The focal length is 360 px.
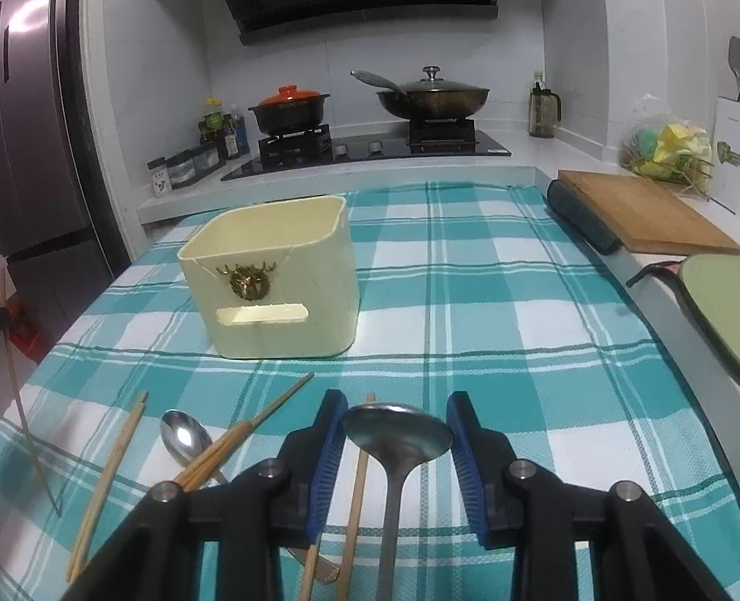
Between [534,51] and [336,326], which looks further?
[534,51]

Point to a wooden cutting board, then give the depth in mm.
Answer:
(648, 215), 383 mm

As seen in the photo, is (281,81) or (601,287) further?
(281,81)

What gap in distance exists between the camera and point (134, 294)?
20.70 inches

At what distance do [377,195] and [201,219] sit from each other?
16.80 inches

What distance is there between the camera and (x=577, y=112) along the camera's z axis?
81.8 cm

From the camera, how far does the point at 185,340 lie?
405mm

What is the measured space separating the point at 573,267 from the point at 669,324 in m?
0.19

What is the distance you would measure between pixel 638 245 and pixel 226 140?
1.27 meters

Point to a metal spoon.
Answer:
(398, 435)

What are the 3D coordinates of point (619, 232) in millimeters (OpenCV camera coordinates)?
(306, -86, 361)

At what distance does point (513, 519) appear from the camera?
0.06 meters

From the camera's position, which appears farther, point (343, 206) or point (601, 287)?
point (601, 287)

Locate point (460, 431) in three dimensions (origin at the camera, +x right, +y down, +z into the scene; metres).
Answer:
(0.026, 0.038, 0.097)

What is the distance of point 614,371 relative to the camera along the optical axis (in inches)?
11.01

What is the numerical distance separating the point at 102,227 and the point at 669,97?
5.076 ft

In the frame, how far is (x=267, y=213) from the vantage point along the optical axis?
0.41 meters

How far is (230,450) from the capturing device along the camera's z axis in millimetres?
267

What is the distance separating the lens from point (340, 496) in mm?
231
